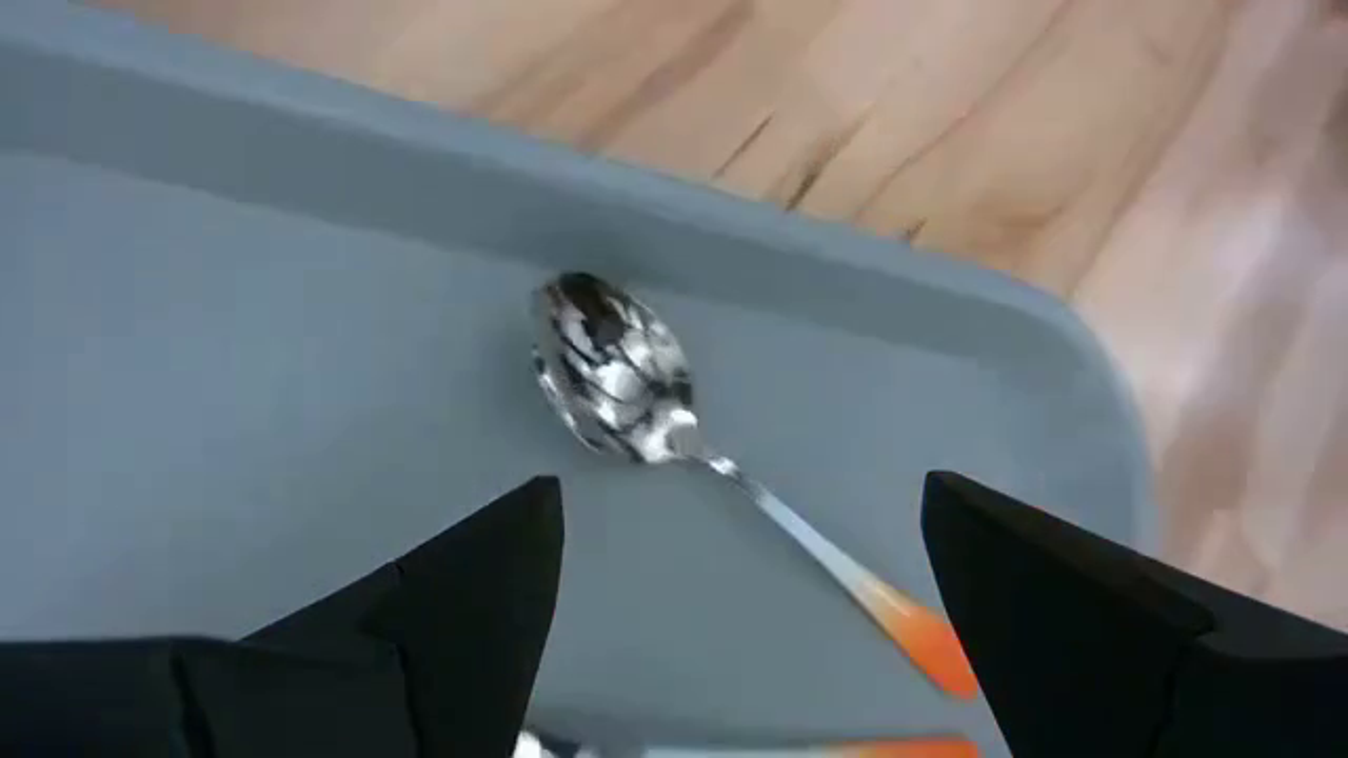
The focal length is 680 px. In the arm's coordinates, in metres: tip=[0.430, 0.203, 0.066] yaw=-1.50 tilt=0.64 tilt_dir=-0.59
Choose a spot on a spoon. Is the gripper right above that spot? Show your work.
Spoon: at (616, 390)
Going straight down, the gripper lands at: (619, 498)
Gap right in the picture ≈ -0.010 m
Gap up in the picture ≈ 0.023 m
Picture right, in the arm's axes = (cos(yaw), sin(yaw)) = (cos(-1.50), sin(-1.50)) = (0.071, -0.997)
Picture up, in the arm's axes = (-sin(yaw), cos(yaw)) = (0.997, 0.071)
Move = gap right × picture right + gap up × picture up = -0.010 × (0.071, -0.997) + 0.023 × (0.997, 0.071) = (0.022, 0.012) m
New position = tip + move = (0.430, 0.203) + (0.022, 0.012) = (0.452, 0.215) m
Length of the move = √(0.022² + 0.012²) = 0.025 m
Lined up (within 0.02 m)? 0.025 ≥ 0.02, so no
